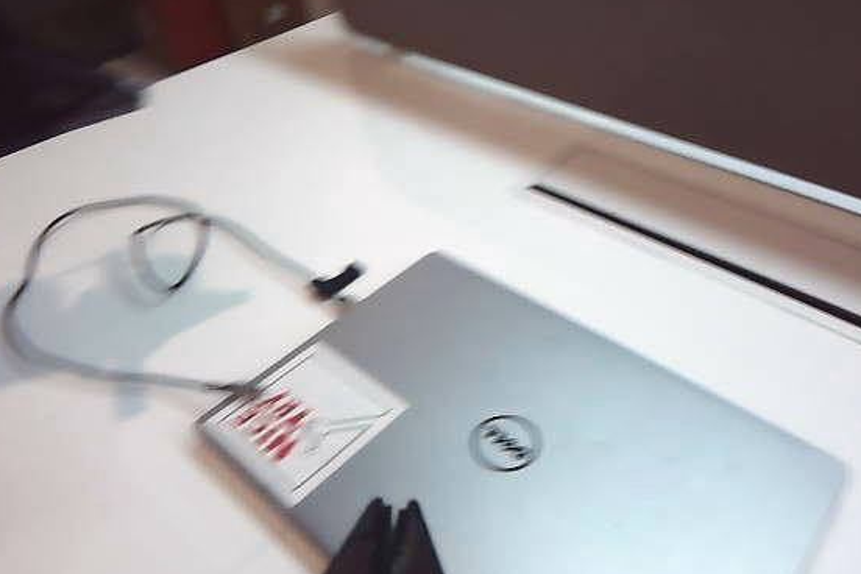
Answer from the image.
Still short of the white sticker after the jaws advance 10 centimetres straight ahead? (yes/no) Yes
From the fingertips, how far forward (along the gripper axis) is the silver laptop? Roughly 21.0 centimetres.
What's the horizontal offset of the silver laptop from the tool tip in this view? It's 7.9 centimetres to the right.
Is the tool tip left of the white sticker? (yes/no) No
